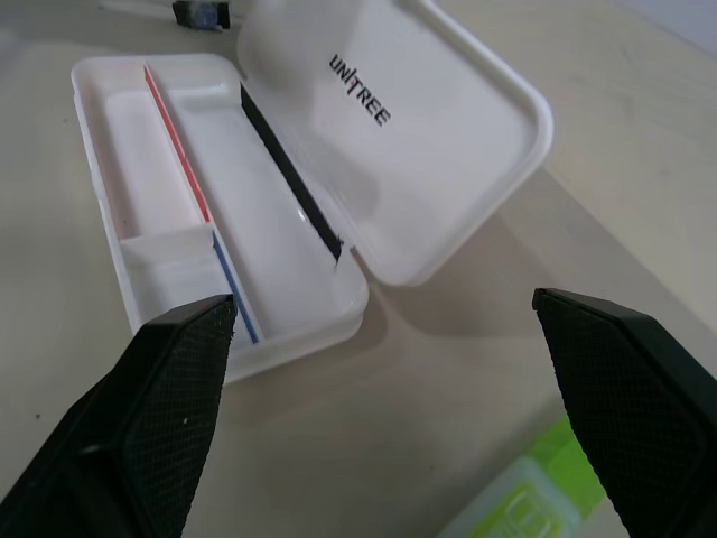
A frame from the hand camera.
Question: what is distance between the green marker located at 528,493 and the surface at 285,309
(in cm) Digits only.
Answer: 11.3

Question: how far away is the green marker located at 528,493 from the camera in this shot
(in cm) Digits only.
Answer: 15.0

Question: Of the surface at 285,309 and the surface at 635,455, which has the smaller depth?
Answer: surface at 635,455

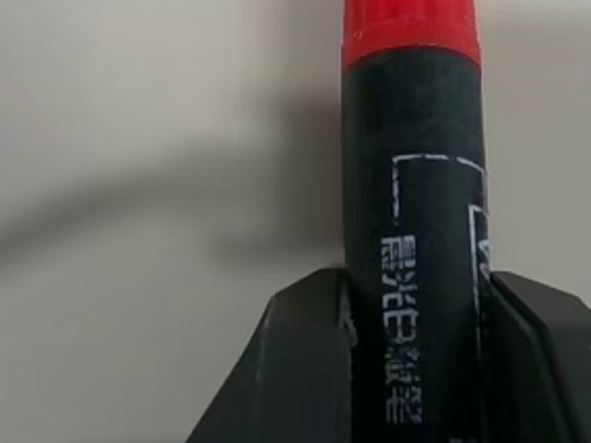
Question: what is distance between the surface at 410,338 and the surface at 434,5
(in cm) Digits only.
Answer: 4.2

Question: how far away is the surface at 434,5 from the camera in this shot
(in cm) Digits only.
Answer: 10.0

